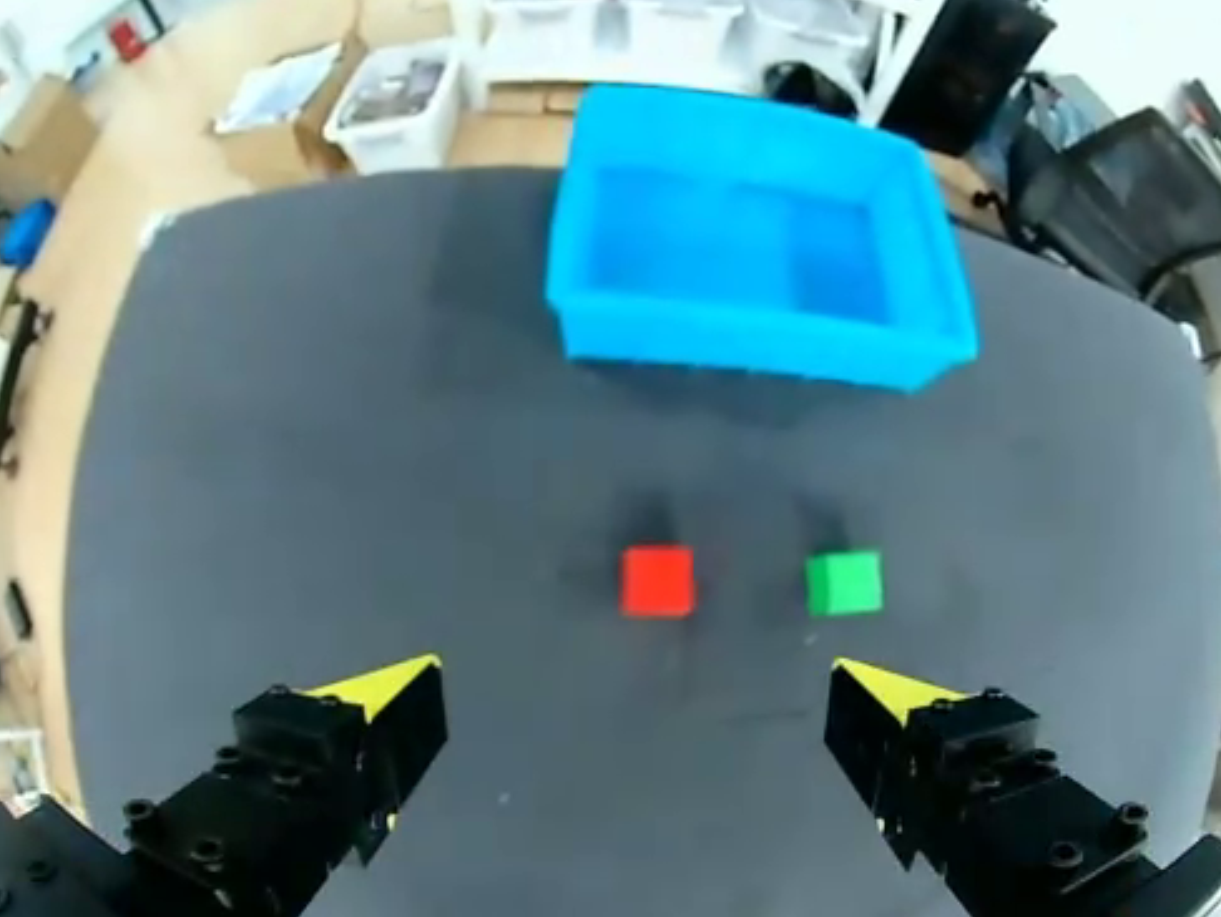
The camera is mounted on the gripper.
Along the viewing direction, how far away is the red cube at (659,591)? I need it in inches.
10 in.
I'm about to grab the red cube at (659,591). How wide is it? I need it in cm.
3 cm.
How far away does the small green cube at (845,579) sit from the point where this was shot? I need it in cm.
25 cm.
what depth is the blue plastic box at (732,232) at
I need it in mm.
323 mm.
